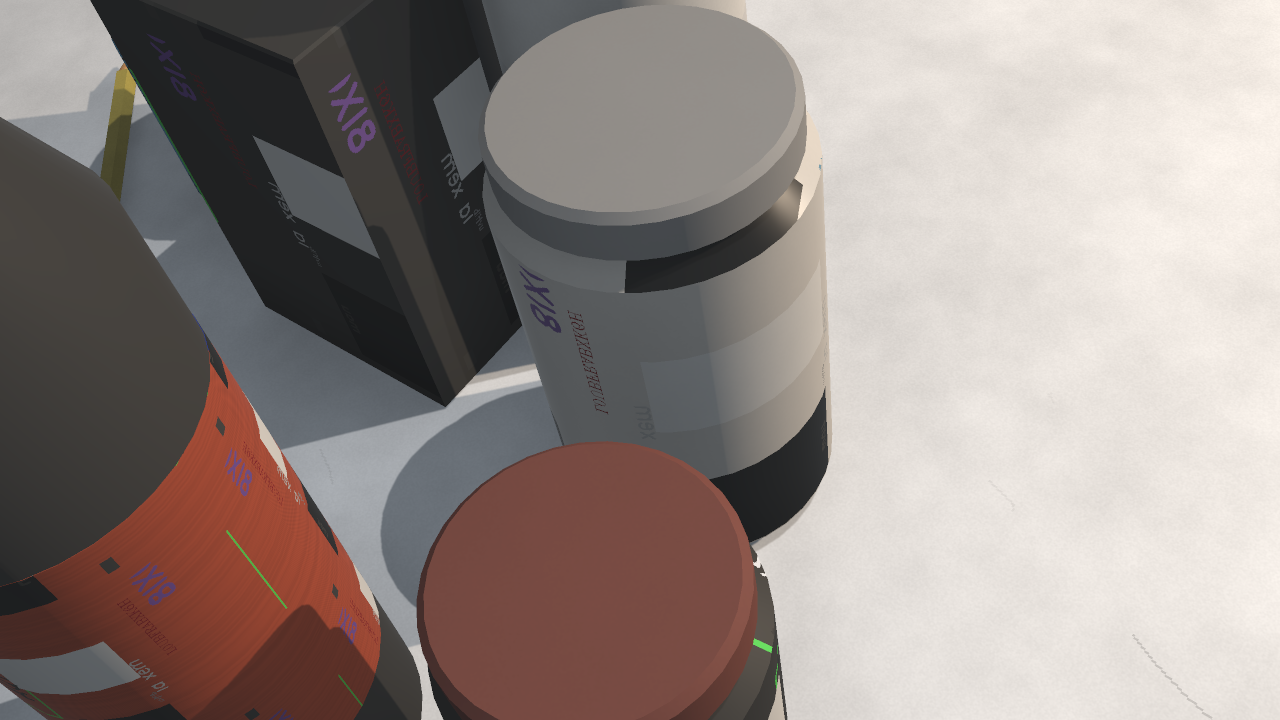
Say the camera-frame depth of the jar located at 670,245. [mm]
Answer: 270
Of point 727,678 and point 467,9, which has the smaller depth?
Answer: point 727,678
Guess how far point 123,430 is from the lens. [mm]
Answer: 215
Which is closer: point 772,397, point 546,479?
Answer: point 546,479
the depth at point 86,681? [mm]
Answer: 247
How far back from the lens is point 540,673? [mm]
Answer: 228
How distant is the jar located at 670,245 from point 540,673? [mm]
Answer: 96
